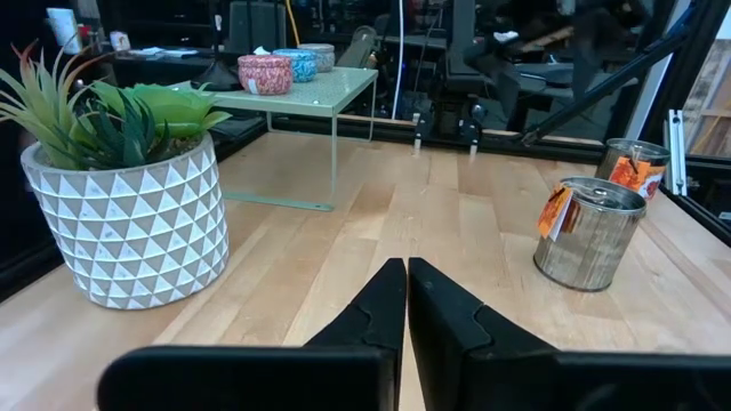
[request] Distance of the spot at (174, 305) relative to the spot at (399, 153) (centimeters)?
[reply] approx 46.5 centimeters
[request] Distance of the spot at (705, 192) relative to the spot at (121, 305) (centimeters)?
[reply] approx 88.6 centimeters
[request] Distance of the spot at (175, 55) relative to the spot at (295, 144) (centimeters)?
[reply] approx 182.8 centimeters
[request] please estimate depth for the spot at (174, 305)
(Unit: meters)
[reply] About 0.306 meters from the camera.
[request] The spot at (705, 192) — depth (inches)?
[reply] The depth is 25.8 inches.
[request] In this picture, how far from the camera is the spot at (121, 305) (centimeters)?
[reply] I'd say 29.5 centimeters.
